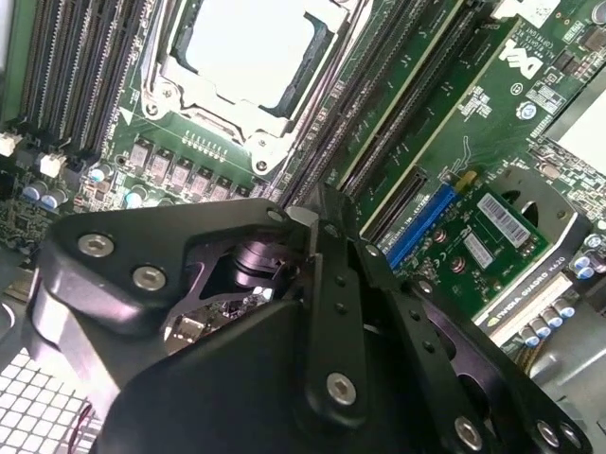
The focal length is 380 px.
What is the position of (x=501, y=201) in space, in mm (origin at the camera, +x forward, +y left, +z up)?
(150, -80, 9)

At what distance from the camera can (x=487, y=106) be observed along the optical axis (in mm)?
168

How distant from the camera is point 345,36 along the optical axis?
0.152m

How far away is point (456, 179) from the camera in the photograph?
18.5cm

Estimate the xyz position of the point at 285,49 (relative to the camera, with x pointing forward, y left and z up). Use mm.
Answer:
(152, 7, 71)

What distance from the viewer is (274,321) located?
0.080 meters

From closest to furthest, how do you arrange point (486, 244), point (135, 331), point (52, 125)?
point (135, 331) → point (486, 244) → point (52, 125)

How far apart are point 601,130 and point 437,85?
0.077 m

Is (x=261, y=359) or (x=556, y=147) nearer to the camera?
(x=261, y=359)

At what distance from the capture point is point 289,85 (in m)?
0.160

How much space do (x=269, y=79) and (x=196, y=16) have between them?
3.7cm

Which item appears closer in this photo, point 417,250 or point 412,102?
point 412,102

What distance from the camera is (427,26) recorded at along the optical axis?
0.489 feet

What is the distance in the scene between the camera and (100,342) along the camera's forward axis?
0.211 ft

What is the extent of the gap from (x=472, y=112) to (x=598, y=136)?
5.6cm

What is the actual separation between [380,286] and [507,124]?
4.54 inches

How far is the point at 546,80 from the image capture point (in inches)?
6.38

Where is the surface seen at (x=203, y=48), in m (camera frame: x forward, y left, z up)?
(0.152, 0.040, 0.072)

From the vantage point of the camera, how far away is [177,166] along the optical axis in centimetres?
18.1

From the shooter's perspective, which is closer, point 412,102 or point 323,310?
point 323,310

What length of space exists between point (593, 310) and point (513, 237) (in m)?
0.130

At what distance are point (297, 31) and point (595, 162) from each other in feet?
0.484

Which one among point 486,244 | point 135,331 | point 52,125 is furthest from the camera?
point 52,125
